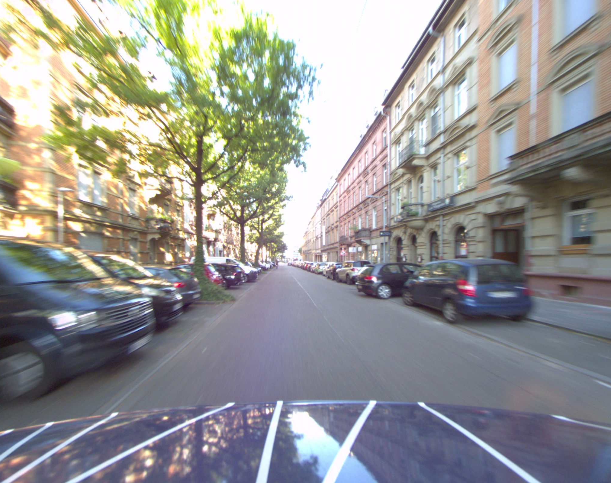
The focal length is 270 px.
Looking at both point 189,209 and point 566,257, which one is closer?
point 566,257

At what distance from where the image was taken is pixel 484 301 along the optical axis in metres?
6.58

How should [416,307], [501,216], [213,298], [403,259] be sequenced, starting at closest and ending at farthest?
[416,307] → [213,298] → [501,216] → [403,259]

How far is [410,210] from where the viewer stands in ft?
68.4

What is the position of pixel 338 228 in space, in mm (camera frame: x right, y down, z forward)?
(5373, -2067, 48335)

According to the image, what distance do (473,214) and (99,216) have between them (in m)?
19.8

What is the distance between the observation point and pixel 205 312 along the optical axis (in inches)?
346

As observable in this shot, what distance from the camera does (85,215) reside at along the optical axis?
13.5 m

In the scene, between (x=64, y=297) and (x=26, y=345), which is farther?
(x=64, y=297)

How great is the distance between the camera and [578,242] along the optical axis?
11.3 metres

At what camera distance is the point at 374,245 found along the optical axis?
2945 centimetres

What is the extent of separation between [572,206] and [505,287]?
20.5ft

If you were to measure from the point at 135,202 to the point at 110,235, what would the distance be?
425 centimetres

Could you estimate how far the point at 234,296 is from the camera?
12.4 meters

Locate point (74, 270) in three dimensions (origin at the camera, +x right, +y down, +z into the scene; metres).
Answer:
(-3.85, 0.47, 4.19)

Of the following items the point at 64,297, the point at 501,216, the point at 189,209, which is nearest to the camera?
the point at 64,297

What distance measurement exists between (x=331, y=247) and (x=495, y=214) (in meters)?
40.4

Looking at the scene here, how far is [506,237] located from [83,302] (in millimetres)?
16393

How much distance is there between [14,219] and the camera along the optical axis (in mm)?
10759

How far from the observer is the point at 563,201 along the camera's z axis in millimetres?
10294

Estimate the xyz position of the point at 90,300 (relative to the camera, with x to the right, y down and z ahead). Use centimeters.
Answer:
(-288, 78, 336)

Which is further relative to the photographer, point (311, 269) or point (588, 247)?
point (311, 269)

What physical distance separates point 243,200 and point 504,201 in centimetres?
1560
